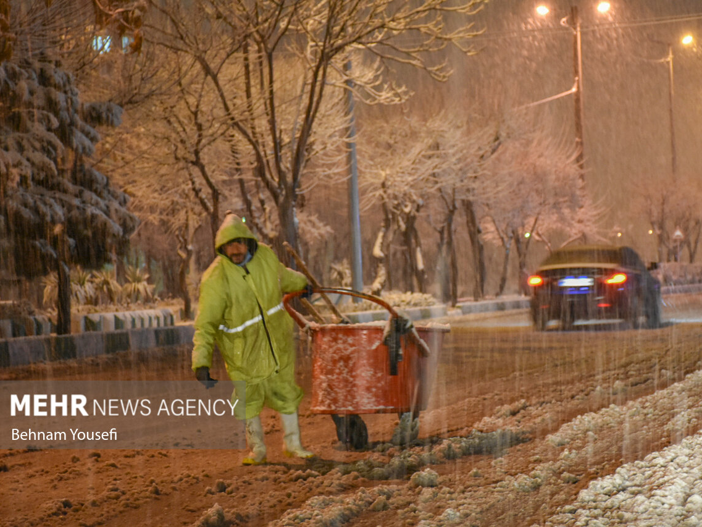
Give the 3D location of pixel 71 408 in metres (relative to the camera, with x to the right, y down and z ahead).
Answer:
(-3.15, 1.63, 10.53)

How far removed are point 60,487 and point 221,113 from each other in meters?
18.7

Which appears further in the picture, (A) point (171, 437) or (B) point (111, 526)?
(A) point (171, 437)

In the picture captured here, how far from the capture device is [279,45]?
27.6 metres

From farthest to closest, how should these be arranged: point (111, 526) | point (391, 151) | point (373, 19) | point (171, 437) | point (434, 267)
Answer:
point (434, 267)
point (391, 151)
point (373, 19)
point (171, 437)
point (111, 526)

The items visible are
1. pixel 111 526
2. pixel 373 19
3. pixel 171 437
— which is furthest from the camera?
pixel 373 19

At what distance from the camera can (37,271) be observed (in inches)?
756

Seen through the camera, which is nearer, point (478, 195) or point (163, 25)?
point (163, 25)

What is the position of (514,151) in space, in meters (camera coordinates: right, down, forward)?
(8.04, -5.52, 45.58)

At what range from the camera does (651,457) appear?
5747mm

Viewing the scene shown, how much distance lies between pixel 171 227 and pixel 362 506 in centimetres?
3608

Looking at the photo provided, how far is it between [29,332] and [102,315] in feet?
10.2

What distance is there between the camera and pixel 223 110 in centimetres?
2407

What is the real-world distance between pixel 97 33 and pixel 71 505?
13.7m

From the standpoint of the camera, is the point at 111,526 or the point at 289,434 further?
the point at 289,434

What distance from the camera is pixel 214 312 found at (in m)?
6.02

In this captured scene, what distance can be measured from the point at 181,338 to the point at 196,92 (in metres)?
7.02

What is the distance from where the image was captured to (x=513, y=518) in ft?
15.7

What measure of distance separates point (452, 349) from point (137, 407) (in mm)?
6605

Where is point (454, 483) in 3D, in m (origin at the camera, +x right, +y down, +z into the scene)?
(0.62, 1.33, 5.60)

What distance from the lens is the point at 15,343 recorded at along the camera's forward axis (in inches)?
579

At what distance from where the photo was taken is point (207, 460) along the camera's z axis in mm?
6813

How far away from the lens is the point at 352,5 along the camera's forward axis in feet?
62.0
